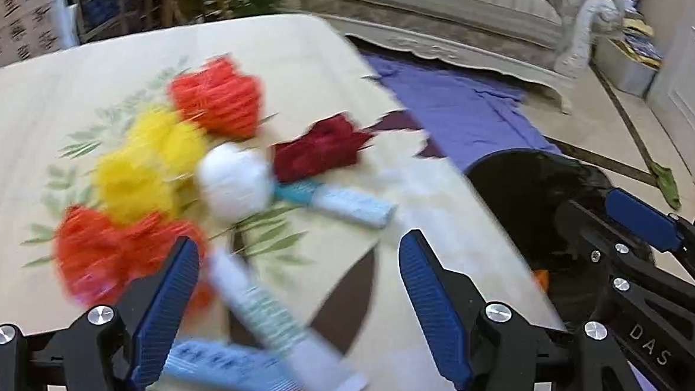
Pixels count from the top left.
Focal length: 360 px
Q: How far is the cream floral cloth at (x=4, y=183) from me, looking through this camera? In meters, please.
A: Approximately 0.217 m
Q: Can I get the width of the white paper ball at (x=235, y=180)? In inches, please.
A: Approximately 1.6 in
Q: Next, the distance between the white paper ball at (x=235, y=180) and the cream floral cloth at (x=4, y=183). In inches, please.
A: Approximately 7.9 in
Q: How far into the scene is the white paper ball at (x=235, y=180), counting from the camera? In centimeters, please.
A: Approximately 19.3 cm
